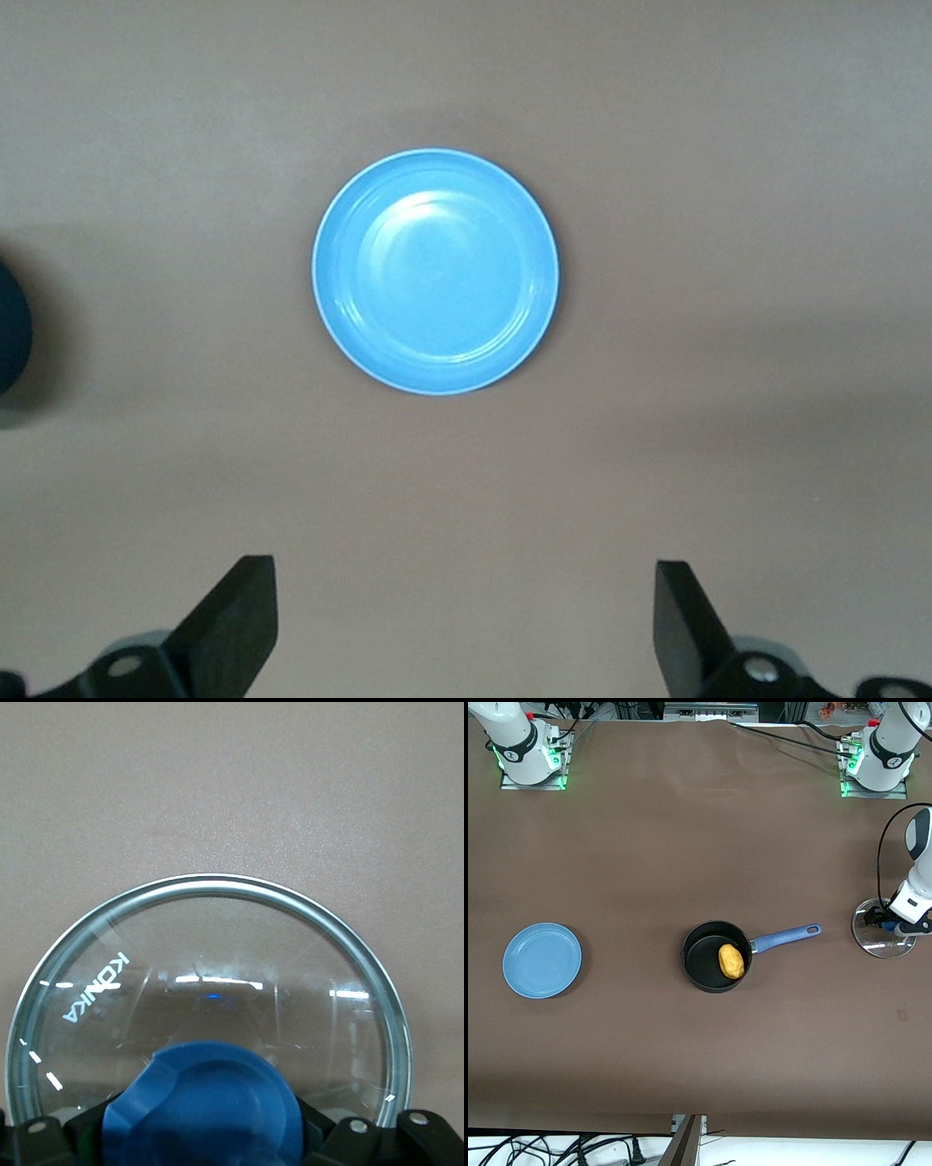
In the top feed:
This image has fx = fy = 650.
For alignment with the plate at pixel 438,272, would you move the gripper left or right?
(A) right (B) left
(B)
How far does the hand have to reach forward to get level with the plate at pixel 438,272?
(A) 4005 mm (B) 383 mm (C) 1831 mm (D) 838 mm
(B)
